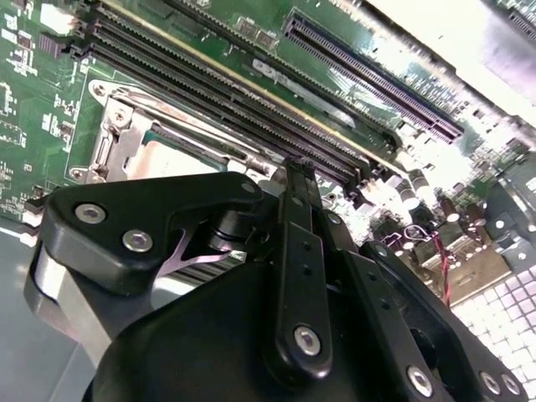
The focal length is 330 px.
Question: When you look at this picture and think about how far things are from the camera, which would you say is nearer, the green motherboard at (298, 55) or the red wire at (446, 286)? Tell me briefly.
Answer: That would be the green motherboard.

